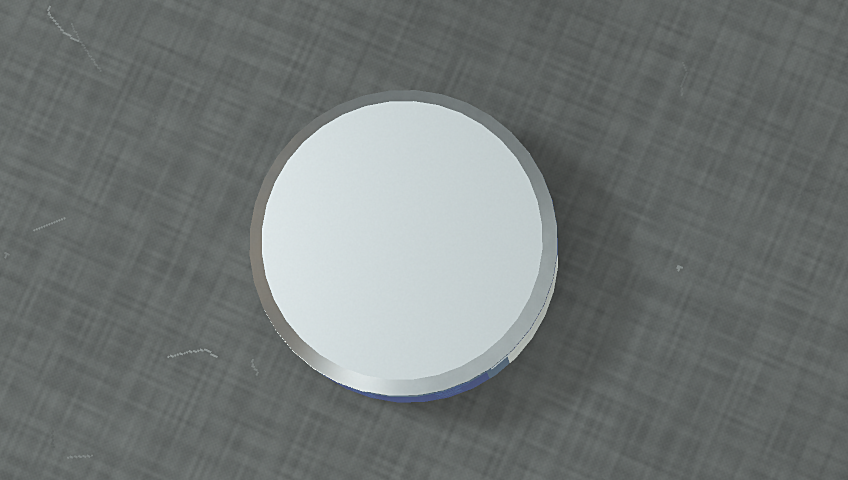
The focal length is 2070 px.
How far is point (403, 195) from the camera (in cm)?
56.8
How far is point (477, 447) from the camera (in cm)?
59.1
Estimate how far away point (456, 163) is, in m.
0.568
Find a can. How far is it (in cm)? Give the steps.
Pixel: (405, 246)
Endpoints: (404, 90), (404, 401)
Size in the image = 401 - 90 = 311 px
Actual size ≈ 8.6 cm
Depth = focal length × actual size / size in the image = 2070 × 8.6 / 311 = 57.2 cm
